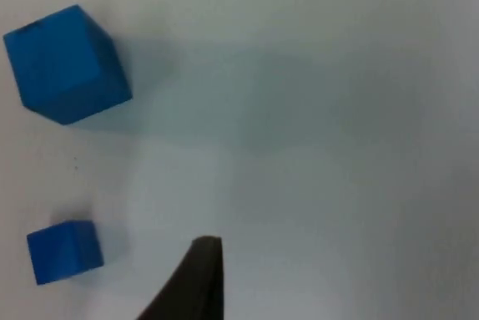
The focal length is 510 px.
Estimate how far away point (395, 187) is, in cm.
29.5
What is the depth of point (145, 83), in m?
0.332
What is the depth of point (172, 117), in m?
0.324
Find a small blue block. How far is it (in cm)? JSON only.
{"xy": [64, 249], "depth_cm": 28.5}
